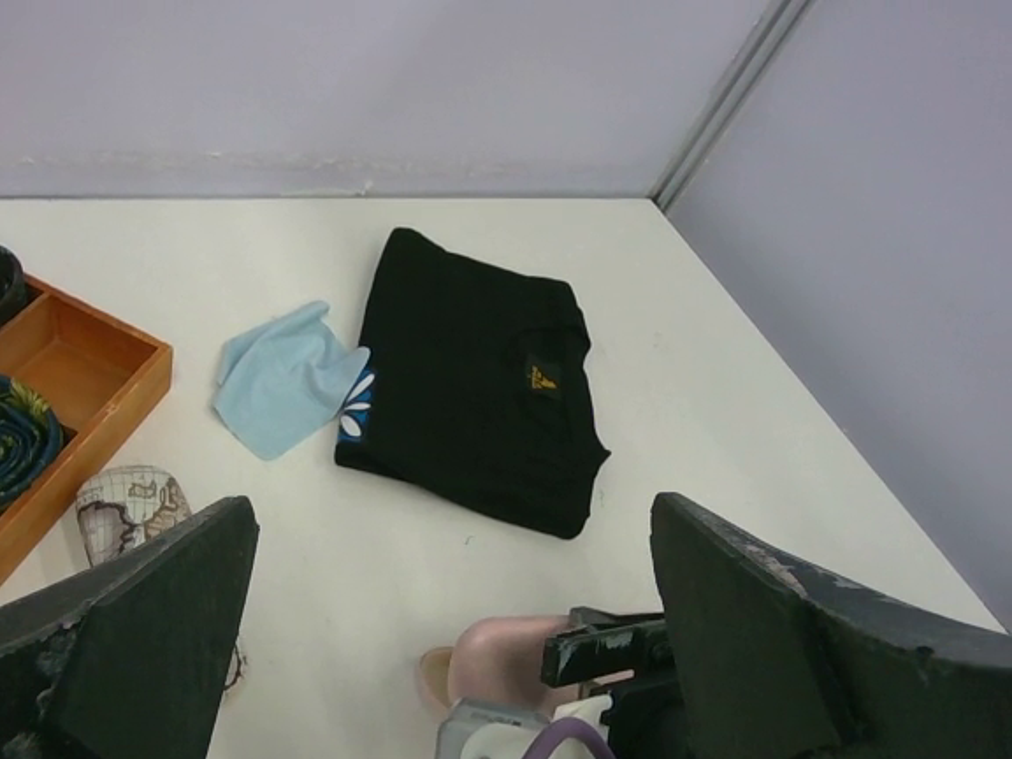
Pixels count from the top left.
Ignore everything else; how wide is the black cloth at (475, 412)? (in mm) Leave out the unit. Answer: 216
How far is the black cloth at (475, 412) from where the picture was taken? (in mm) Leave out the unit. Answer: 564
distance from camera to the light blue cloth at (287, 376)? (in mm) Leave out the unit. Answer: 539
